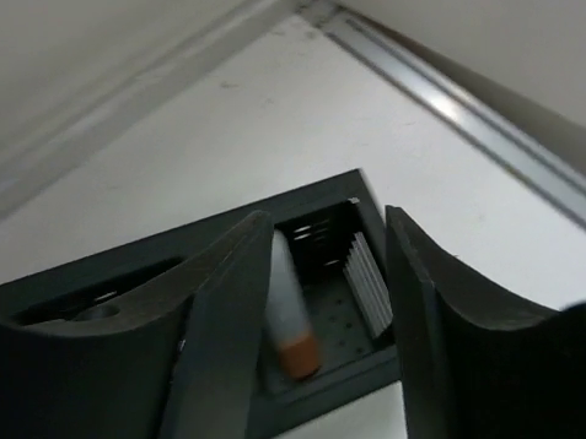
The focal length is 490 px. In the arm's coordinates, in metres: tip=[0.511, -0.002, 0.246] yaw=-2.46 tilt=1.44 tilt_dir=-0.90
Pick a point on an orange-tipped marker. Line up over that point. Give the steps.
Orange-tipped marker: at (288, 320)
Going straight down, the gripper lands at: (313, 335)
Gap right in the image ≈ -0.015 m
Gap up in the image ≈ 0.003 m
Image right, in the arm's axes = (cos(yaw), sin(yaw)) = (cos(-2.46), sin(-2.46)) = (-0.777, -0.630)
Image up, in the arm's axes = (-sin(yaw), cos(yaw)) = (0.630, -0.777)
Move = gap right × image right + gap up × image up = -0.015 × (-0.777, -0.630) + 0.003 × (0.630, -0.777) = (0.014, 0.007) m
New position = tip + move = (0.511, -0.002) + (0.014, 0.007) = (0.525, 0.005) m
Length of the move = √(0.014² + 0.007²) = 0.016 m
Lined up before moving (within 0.02 m)? 0.016 < 0.02, so yes
